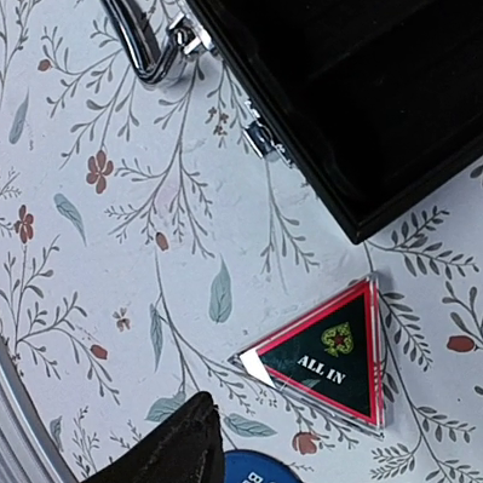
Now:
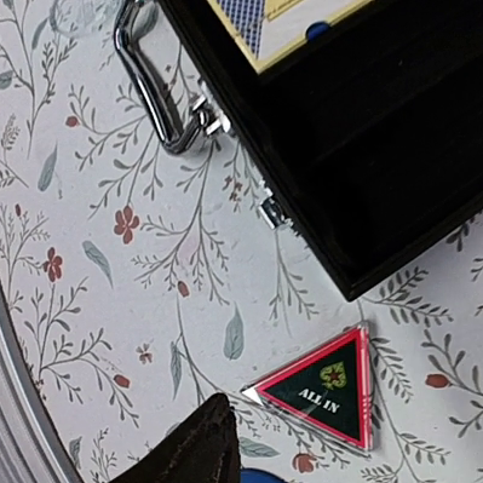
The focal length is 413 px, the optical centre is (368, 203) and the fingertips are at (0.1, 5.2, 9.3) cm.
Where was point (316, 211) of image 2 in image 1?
[312, 132]
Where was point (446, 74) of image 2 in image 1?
out of view
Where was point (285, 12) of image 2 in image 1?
out of view
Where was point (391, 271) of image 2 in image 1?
[405, 207]
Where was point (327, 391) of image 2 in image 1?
[330, 358]
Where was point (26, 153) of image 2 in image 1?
out of view
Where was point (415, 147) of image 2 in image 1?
[429, 65]
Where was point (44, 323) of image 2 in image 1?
[17, 291]
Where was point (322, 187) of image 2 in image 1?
[320, 106]
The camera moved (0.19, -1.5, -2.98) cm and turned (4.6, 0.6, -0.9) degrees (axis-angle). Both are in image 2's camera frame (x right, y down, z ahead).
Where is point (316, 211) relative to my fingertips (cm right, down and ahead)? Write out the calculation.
In image 1: (312, 132)
Lens distortion: small
Corrected for the turn = (312, 132) rotated by (-4.6, -0.6, 0.9) degrees = (309, 165)
Disparity in y = 165 - 211 = -46 px
Pixels from centre = 165 - 203 = -38 px
Depth = (focal length · move down - pixels from centre · move ahead) / disparity = (413 · (-1.5) - (-38) · (-2.98)) / (-46) = (-619.5 - 113.24) / (-46) = -732.74 / (-46) = 15.9 cm
Right of the camera = (x - centre x) · depth / focal length = (316 - 368) · 15.9 / 413 = -2.0 cm
Down from the camera = (y - centre y) · depth / focal length = (211 - 203) · 15.9 / 413 = 0.3 cm
From the fingertips = (right, down, depth) - fingertips = (-2.0, 0.3, 15.9) - (0.1, 5.2, 9.3) = (-2.1, -4.9, 6.6) cm
Is that point where the fingertips would close? no
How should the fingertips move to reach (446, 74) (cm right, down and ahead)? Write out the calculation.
In image 1: out of view, so can't triangulate
Depth ≈ 17.7 cm
Right of the camera ≈ 3.5 cm
Down from the camera ≈ -5.8 cm
From the fingertips = (right, down, depth) - fingertips = (3.5, -5.8, 17.7) - (0.1, 5.2, 9.3) = (3.4, -11.0, 8.4) cm
Is that point where the fingertips would close? no
